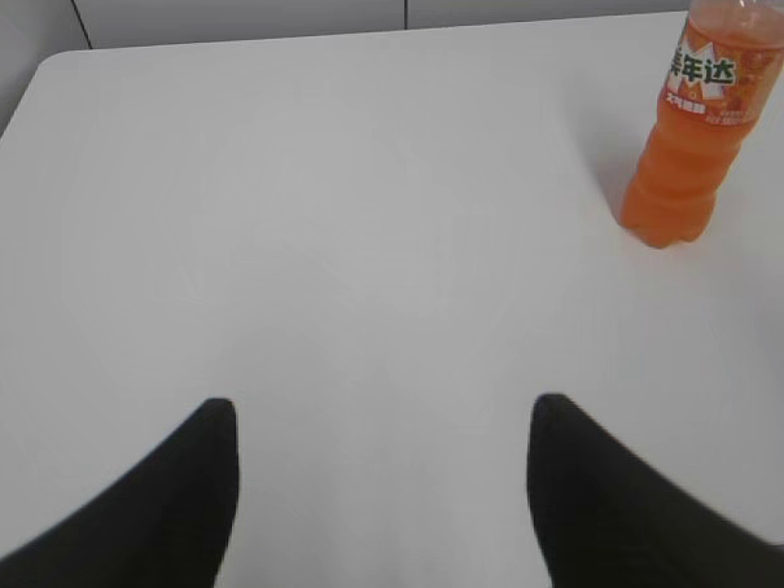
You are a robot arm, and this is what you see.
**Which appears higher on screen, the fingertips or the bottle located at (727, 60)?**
the bottle located at (727, 60)

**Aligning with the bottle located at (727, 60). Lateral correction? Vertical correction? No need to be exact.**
right by 20 centimeters, up by 5 centimeters

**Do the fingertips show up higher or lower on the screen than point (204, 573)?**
higher

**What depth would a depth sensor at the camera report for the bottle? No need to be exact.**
37 centimeters

